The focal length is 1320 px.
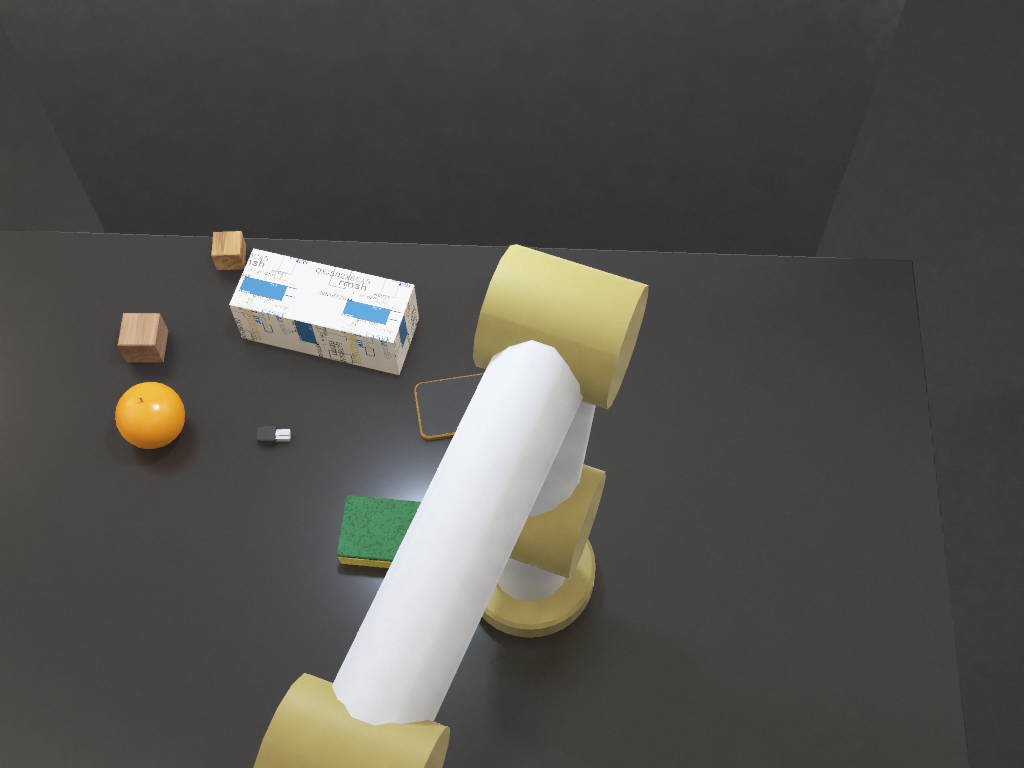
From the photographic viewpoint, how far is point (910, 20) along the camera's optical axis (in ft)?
9.689

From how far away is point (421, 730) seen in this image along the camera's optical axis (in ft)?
3.011

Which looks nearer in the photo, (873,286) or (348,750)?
(348,750)

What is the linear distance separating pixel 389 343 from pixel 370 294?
0.064 meters

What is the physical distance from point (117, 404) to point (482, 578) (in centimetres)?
62.2

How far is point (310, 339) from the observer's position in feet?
4.803

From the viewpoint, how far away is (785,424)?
1.452 metres

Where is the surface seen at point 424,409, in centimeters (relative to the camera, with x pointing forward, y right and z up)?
(145.5, -9.7, -2.8)

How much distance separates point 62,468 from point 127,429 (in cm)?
10.0

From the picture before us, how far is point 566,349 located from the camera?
993mm

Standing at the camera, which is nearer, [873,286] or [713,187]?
[873,286]

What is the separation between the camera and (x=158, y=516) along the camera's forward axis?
1.407m

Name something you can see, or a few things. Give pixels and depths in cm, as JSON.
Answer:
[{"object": "plug", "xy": [272, 435], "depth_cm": 143.7}, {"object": "cube", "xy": [143, 337], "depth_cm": 146.2}]

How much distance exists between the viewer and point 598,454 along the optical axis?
56.57 inches

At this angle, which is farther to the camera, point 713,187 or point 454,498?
point 713,187

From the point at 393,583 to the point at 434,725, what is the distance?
4.10 inches

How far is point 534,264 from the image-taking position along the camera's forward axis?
39.90 inches

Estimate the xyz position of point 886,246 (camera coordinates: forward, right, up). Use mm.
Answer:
(2673, 760, 279)
